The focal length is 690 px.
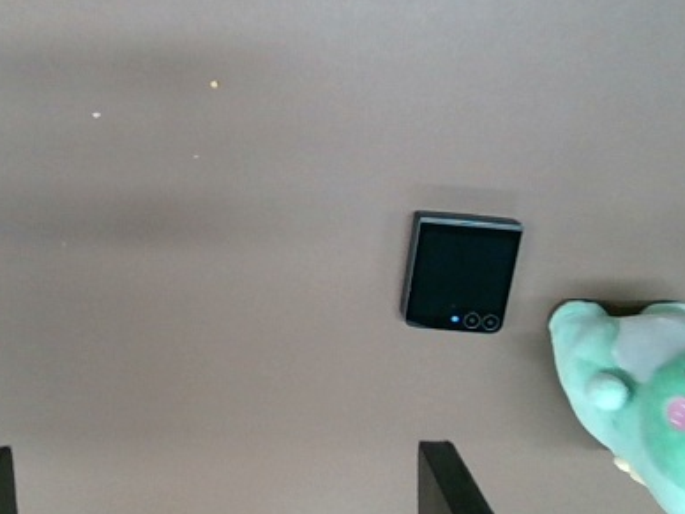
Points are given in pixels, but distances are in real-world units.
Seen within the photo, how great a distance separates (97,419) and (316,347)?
0.181m

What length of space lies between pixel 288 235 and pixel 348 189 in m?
0.053

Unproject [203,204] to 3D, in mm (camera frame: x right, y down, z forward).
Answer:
(-97, -37, 466)

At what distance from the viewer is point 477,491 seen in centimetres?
13.0

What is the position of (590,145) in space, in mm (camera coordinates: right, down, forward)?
(164, -75, 473)

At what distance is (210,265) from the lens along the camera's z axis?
483 mm

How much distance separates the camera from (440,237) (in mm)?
477

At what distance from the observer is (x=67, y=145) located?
44.3cm

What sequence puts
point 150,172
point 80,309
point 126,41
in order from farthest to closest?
point 80,309
point 150,172
point 126,41

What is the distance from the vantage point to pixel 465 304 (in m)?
0.497

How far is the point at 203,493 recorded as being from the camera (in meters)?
0.552

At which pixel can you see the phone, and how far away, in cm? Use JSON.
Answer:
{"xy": [463, 272], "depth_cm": 48.8}

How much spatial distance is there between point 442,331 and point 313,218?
0.129 meters

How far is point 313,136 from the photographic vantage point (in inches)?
17.92

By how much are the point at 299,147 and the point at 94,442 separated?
0.284 m

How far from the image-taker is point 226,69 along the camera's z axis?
0.434m

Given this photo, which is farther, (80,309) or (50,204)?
(80,309)

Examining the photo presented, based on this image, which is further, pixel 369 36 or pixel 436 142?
pixel 436 142
